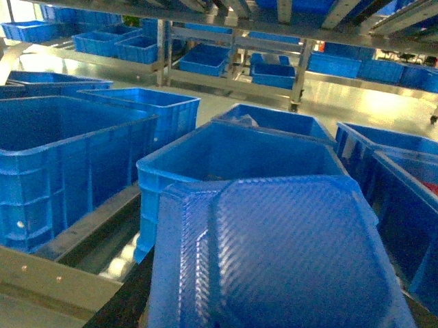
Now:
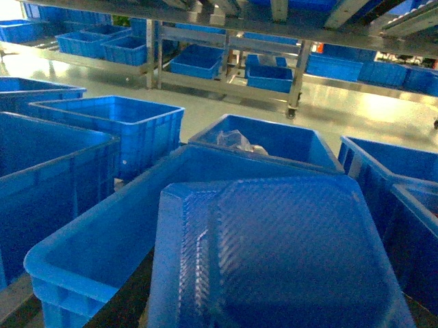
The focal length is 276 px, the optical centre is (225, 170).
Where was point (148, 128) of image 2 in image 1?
[174, 112]
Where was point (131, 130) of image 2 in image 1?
[161, 113]
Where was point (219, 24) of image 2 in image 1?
[232, 25]
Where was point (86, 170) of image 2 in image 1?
[136, 137]
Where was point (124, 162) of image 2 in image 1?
[155, 139]
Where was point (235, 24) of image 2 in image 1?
[247, 26]
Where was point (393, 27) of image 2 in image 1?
[380, 27]
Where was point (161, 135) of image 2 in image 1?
[183, 120]
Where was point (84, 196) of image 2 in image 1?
[134, 158]
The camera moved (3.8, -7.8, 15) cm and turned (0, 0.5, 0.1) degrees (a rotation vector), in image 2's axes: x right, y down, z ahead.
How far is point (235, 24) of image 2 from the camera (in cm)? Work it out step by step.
Same point in image 1: (247, 26)
Lens distortion: small
Corrected for the turn = (247, 26) rotated by (0, -0.5, -0.1) degrees = (244, 26)
Disparity in x = 244 - 235 = 9 px, too small to triangulate
Estimated depth: about 83.8 cm
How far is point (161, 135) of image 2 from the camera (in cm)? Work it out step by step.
Same point in image 1: (183, 120)
Lens distortion: small
Corrected for the turn = (183, 120) rotated by (0, -0.5, -0.1) degrees = (180, 120)
Disparity in x = 180 - 161 = 19 px
Pixels from centre = 180 - 225 = -45 px
Depth = (focal length * move right - pixels from centre * move ahead) / disparity = (276 * 3.8 - (-45) * 15) / 19 = (1048.8 - (-675)) / 19 = 1723.8 / 19 = 90.7 cm
